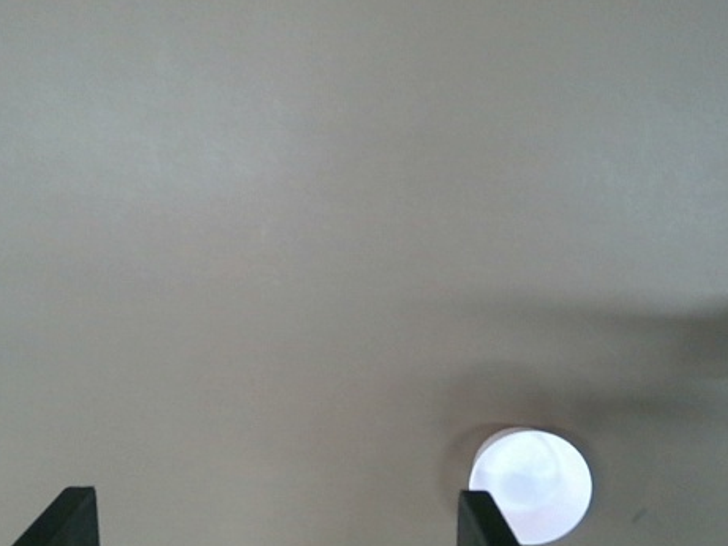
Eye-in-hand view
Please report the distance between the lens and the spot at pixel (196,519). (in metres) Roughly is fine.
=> 0.65
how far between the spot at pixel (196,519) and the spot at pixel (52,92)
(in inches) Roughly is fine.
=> 19
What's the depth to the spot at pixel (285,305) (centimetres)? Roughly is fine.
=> 63
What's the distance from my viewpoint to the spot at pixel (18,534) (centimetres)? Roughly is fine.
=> 66
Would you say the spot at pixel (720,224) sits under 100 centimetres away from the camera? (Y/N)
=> Y
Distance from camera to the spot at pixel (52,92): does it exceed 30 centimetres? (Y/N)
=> Y
